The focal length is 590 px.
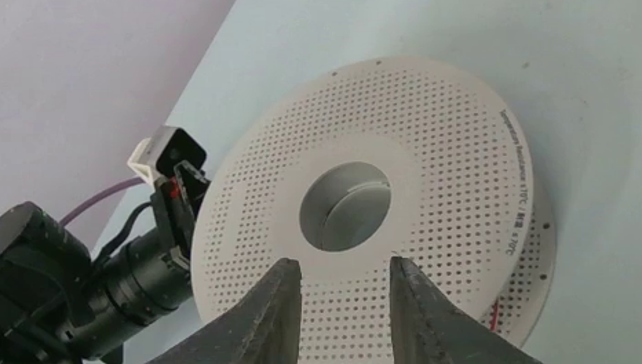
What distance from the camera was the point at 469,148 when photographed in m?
0.304

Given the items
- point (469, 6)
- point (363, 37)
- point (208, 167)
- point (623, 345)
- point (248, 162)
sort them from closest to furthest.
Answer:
point (623, 345)
point (248, 162)
point (469, 6)
point (363, 37)
point (208, 167)

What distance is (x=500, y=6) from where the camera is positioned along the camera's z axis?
445 mm

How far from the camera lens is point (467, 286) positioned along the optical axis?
0.268m

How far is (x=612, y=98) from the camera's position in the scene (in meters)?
0.335

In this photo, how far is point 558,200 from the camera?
1.069 ft

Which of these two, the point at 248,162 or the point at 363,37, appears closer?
the point at 248,162

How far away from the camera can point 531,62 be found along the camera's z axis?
394 mm

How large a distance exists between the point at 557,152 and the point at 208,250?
216 mm

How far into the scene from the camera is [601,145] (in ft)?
1.066

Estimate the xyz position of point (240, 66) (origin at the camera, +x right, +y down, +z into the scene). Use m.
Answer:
(-0.096, -0.138, 0.722)

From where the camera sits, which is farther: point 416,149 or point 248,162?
point 248,162

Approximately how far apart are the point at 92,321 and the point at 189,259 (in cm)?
8.9

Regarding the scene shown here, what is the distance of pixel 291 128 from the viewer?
378mm

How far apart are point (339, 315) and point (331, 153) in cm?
10.4

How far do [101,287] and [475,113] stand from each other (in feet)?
0.903

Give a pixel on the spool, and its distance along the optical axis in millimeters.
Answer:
[433,145], 316 millimeters

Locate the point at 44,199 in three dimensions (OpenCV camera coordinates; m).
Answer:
(-0.356, 0.023, 0.778)
